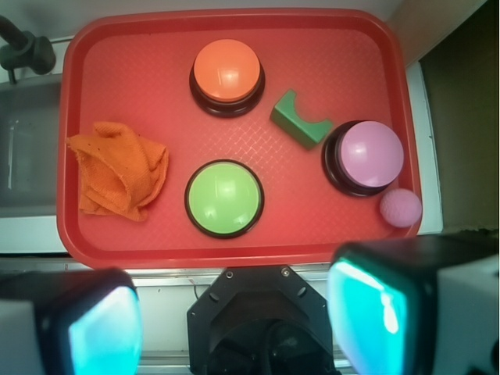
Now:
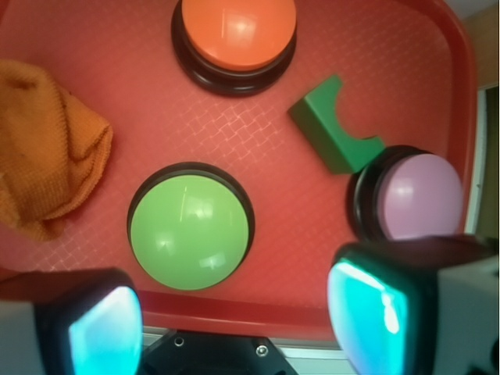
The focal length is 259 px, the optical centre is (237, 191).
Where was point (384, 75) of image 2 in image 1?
[330, 80]
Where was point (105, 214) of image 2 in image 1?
[170, 203]
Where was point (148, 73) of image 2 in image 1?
[181, 114]
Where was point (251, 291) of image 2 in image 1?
[271, 237]
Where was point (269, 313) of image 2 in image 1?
[286, 249]
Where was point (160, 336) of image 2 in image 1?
[216, 273]
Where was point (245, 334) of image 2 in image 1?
[272, 264]
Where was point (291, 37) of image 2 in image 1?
[259, 73]
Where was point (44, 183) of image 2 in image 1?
[141, 180]
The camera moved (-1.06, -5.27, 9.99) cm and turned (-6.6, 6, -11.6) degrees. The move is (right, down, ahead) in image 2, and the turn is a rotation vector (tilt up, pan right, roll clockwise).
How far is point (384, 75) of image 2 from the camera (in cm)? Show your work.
Match in image 1: (330, 80)
Lens distortion: too large to triangulate
Depth ≈ 20.0 cm
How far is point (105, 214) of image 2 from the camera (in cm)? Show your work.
Match in image 1: (170, 203)
Lens distortion: small
With the camera's turn undone = (170, 203) rotated by (6.6, -6, 11.6) degrees = (142, 156)
Shift in y = 156 - 214 = -58 px
Pixels from centre = 156 - 191 = -35 px
Depth = (focal length * move down - pixels from centre * move ahead) / shift = (259 * (-5.27) - (-35) * 9.99) / (-58) = (-1364.93 - (-349.65)) / (-58) = -1015.28 / (-58) = 17.5 cm
